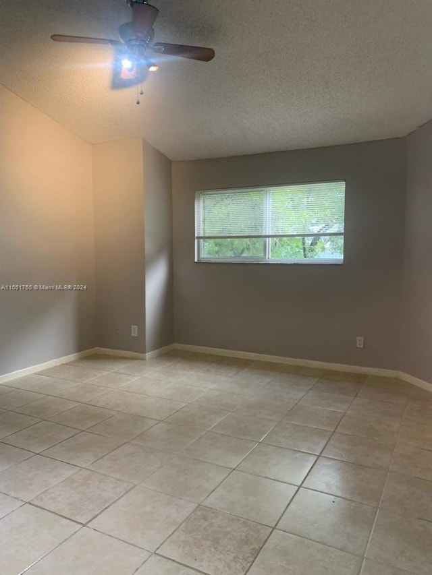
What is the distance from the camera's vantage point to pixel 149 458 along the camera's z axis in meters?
2.37

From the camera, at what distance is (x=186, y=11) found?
2.48m

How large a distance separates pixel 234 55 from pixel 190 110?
0.89 metres

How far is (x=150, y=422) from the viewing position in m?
2.86

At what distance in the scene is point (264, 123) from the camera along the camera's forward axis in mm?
3711

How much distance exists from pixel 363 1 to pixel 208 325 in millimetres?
3387

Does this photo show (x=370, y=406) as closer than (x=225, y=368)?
Yes

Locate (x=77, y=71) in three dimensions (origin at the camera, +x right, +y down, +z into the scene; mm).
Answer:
(-1101, -1720, 3207)

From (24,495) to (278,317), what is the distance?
2.97m

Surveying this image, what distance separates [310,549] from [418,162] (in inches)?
127

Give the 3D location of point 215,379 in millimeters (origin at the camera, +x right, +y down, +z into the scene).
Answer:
(-3, 879, 3869)

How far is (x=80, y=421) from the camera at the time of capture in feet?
9.48

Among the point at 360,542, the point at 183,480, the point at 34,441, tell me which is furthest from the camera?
the point at 34,441

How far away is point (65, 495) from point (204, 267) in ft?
10.1

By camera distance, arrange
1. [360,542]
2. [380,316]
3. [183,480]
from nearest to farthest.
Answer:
[360,542] < [183,480] < [380,316]

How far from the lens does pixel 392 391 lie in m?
3.51

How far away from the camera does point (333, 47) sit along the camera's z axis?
8.64 ft

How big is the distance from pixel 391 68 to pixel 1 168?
10.8ft

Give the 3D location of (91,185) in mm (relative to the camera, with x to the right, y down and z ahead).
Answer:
(-1428, -1169, 4633)

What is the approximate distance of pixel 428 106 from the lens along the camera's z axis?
3.21 meters

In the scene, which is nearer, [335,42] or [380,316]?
[335,42]

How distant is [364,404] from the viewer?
3229 mm

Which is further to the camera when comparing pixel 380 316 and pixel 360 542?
pixel 380 316
